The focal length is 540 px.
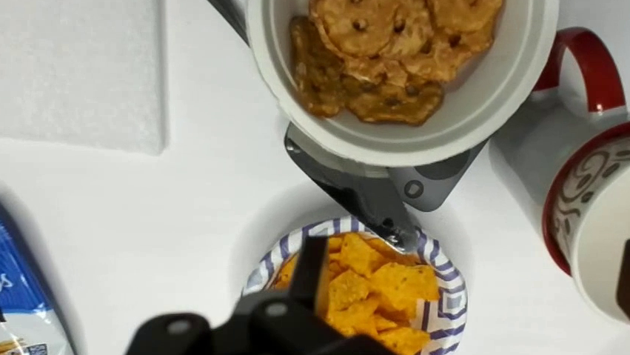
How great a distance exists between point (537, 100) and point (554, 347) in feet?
0.712

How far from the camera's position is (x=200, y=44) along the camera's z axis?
32.3cm

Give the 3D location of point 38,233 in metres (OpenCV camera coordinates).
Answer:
(-0.174, 0.036, 0.364)

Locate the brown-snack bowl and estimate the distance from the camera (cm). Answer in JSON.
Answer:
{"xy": [528, 15], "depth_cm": 27.6}

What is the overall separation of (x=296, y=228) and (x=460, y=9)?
0.572 feet

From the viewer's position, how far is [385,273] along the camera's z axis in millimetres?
358

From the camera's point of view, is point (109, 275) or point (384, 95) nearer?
point (384, 95)

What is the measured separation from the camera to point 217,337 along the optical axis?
114mm

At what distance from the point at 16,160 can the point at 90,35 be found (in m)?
0.092

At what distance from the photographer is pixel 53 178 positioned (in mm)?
351

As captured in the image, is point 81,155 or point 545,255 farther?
point 545,255

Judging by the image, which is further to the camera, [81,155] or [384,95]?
[81,155]

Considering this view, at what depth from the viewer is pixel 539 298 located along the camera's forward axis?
39.8 centimetres

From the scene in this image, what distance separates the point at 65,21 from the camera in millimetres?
314

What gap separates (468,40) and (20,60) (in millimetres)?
250

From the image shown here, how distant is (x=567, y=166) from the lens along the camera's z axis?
245mm

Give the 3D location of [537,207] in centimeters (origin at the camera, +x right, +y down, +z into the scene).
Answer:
(11.4, 1.5, 26.8)

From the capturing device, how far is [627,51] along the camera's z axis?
0.326 m
